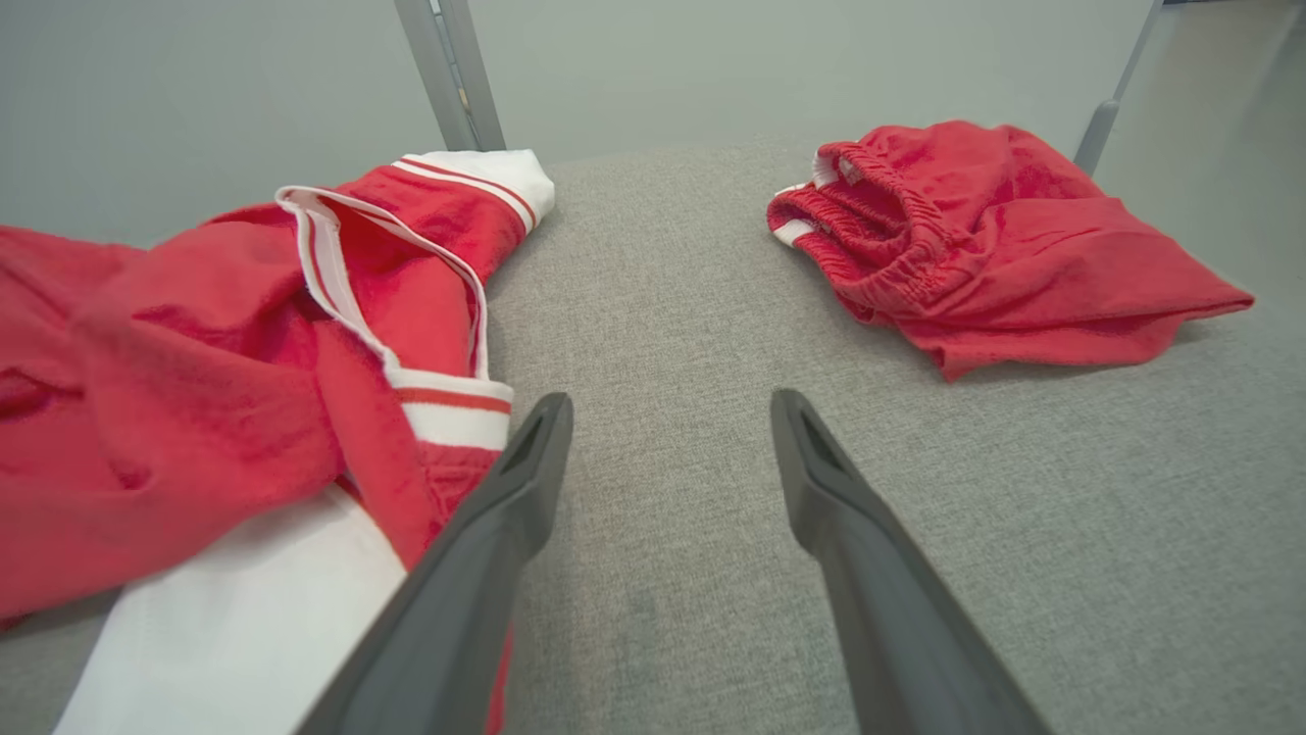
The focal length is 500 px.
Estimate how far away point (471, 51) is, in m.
0.602
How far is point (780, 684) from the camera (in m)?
0.137
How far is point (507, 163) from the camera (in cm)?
29.8
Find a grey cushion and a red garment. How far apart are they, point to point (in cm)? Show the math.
Grey cushion: at (1090, 488), depth ≈ 16.7 cm
Red garment: at (972, 246), depth ≈ 19.1 cm
Difference in the image plane ≈ 9.1 cm
Depth difference = 19.1 - 16.7 = 2.4 cm
Straight-line distance = √(difference in the image plane² + depth difference²) = √(9.1² + 2.4²) = 9.4 cm
